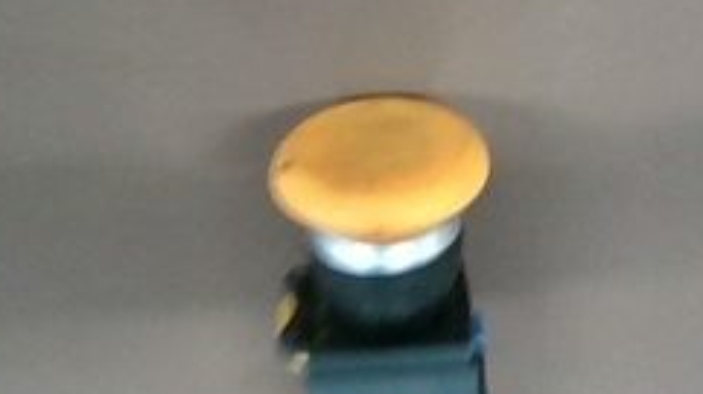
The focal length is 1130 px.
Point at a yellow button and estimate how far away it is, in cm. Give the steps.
Position in the image: (377, 167)
Edge pixels: (269, 169), (488, 169)
Apparent size = 488 - 269 = 219 px
True size: about 3.9 cm
Depth = focal length * true size / apparent size = 1130 * 3.9 / 219 = 20.1 cm
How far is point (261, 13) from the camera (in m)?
0.212
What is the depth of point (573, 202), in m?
0.233
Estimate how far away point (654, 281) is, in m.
0.243
